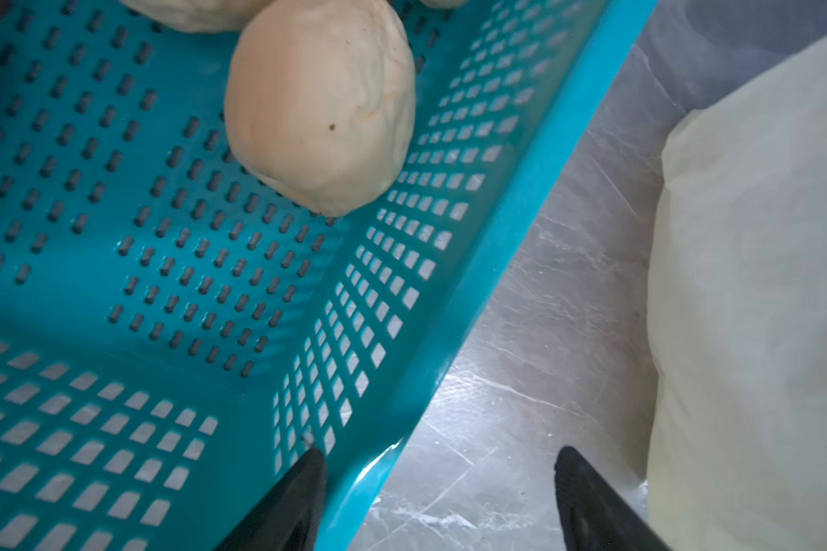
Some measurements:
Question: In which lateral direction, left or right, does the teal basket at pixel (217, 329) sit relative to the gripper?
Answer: left

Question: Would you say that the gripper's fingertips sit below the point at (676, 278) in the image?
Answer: yep

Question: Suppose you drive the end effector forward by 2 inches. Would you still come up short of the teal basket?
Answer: yep

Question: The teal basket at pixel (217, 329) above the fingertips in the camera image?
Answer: yep

